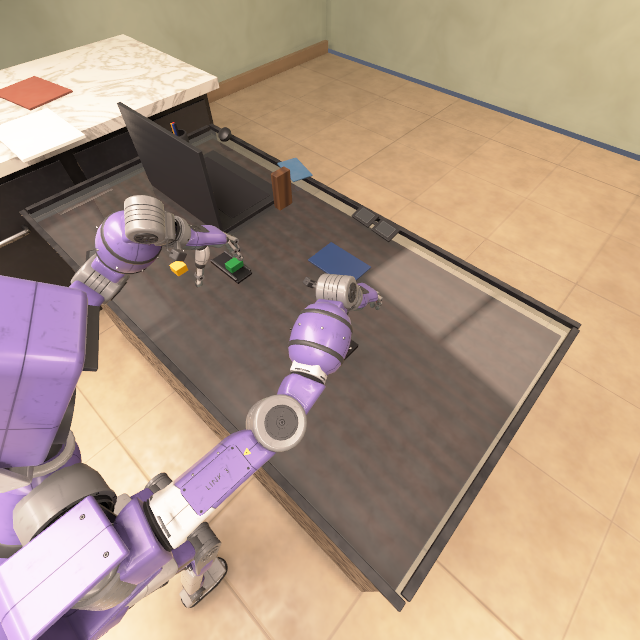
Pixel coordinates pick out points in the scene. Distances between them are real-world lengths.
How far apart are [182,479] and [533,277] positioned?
7.817 feet

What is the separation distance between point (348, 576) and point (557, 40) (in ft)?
13.325

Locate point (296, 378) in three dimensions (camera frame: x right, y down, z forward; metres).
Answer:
(-0.042, 0.103, 0.662)

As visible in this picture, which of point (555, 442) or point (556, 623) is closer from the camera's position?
point (556, 623)

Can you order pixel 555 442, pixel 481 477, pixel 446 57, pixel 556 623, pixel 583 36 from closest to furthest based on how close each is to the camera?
pixel 481 477 → pixel 556 623 → pixel 555 442 → pixel 583 36 → pixel 446 57

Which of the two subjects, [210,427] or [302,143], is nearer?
[210,427]

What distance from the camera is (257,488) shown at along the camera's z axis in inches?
63.22

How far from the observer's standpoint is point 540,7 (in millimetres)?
2997

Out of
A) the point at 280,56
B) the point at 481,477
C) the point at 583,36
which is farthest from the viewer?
the point at 280,56

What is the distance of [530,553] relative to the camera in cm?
146.3

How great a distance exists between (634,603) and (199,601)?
1592 mm

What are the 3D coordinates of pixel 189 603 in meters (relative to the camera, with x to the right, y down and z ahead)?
(-0.465, 1.010, 1.333)

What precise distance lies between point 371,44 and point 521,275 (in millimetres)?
3376

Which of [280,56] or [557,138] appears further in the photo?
[280,56]

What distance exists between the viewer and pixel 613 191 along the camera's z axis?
283.3 centimetres

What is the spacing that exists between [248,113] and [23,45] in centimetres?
168.9

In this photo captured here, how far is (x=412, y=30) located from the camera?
3758 millimetres

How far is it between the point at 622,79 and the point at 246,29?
3.336m

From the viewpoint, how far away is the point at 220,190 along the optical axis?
4.819ft

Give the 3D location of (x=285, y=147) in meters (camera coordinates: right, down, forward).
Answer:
(-0.296, -1.482, 3.216)

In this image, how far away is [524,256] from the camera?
242.7 cm

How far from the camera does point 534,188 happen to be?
285.8 centimetres

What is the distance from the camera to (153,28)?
10.201 ft
